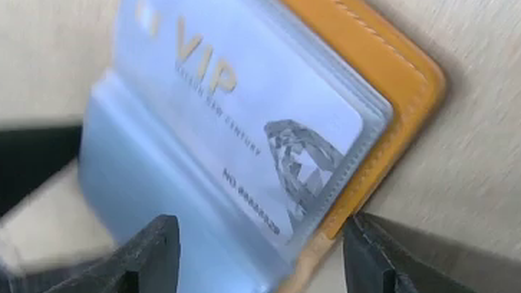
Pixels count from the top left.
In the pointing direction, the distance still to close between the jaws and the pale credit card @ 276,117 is 1.8 cm.
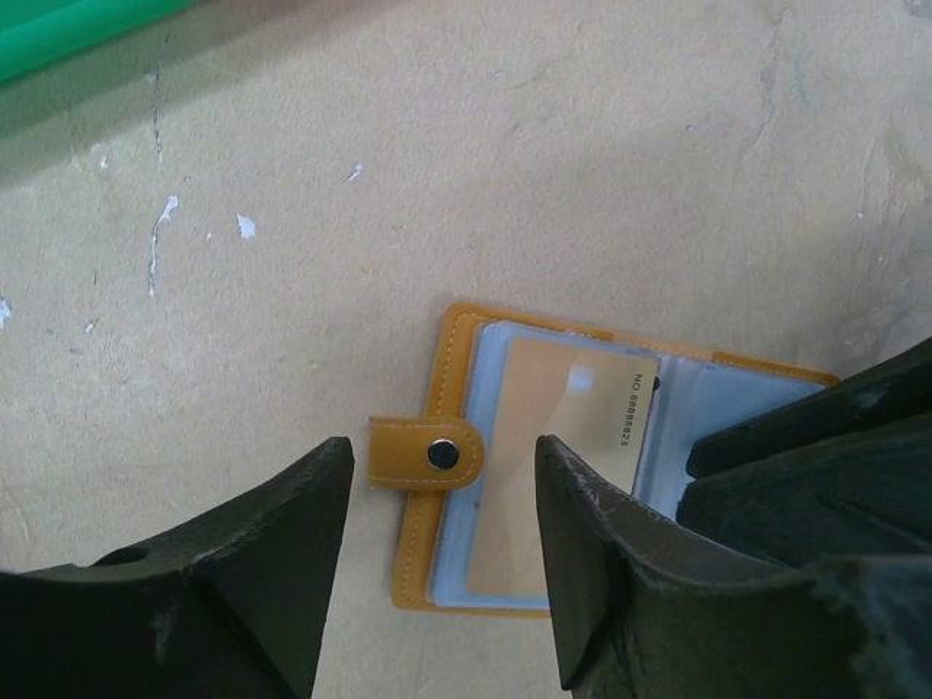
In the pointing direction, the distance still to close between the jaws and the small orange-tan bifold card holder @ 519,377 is 3.7 cm.
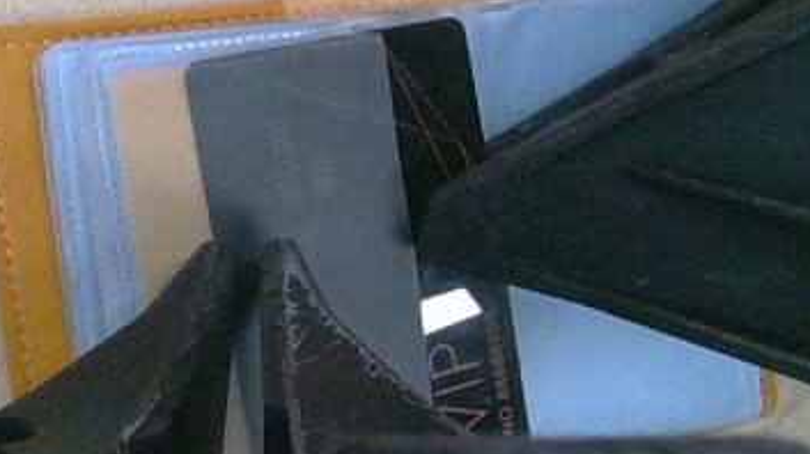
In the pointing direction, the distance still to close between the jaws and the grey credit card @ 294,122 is 2.9 cm.
